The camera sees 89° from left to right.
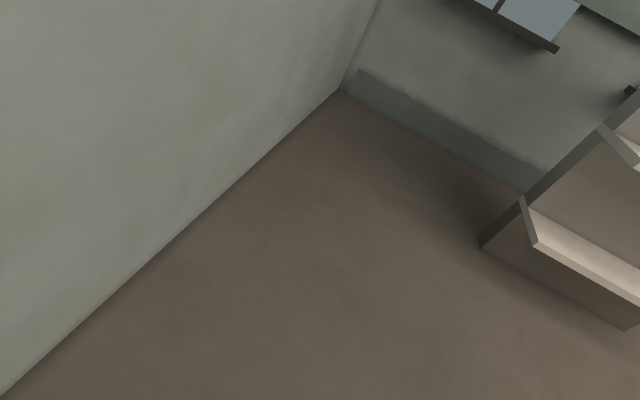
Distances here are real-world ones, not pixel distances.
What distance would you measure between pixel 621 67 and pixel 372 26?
180.4 cm

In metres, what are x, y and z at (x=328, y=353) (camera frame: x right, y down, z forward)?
(0.030, 0.547, 1.170)

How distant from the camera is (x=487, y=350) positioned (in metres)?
1.470

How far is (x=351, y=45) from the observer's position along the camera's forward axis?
2.543 meters

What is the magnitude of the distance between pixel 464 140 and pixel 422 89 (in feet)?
1.879

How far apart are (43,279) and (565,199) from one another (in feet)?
6.956

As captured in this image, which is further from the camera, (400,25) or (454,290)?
(400,25)

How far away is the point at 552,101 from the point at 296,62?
218.9 cm

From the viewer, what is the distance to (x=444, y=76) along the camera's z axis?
2709mm

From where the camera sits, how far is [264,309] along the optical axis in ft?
3.920

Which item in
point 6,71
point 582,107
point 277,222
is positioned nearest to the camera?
point 6,71

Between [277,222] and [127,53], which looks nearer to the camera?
[127,53]

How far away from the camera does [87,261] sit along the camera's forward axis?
2.675 feet

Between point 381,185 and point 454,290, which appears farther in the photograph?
point 381,185

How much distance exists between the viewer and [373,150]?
2421 mm

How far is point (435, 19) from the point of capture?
2.522 m

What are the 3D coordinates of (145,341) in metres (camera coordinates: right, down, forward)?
(-0.519, 0.421, 0.976)

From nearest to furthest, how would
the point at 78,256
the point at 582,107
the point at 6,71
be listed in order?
the point at 6,71 < the point at 78,256 < the point at 582,107

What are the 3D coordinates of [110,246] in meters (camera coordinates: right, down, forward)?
(-0.560, 0.124, 0.877)

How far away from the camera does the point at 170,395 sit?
0.906m

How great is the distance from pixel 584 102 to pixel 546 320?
5.731ft

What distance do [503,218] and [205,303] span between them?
1.718 meters

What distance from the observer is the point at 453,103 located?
2.795 metres
